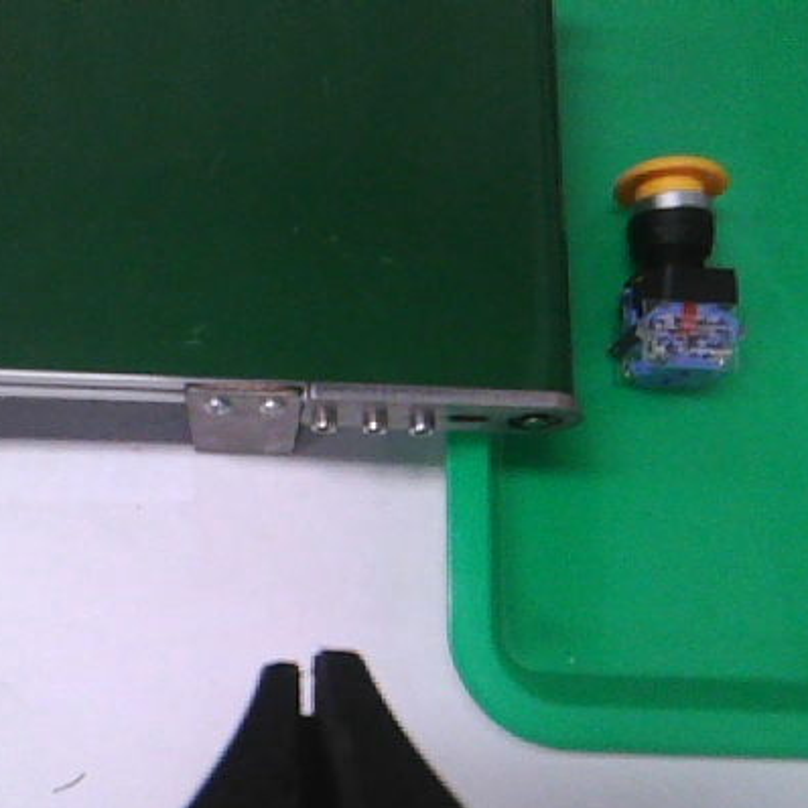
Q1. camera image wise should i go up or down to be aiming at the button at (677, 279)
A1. Up.

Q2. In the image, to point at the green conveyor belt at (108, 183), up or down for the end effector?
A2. Up.

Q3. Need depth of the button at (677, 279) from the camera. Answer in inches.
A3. 13.2 in.

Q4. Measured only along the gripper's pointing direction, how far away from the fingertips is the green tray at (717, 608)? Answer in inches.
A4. 7.9 in.

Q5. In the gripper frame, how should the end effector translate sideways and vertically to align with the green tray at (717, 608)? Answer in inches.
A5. Right by 5.3 in / down by 3.6 in.

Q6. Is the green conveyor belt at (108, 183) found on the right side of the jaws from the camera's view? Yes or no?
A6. No.

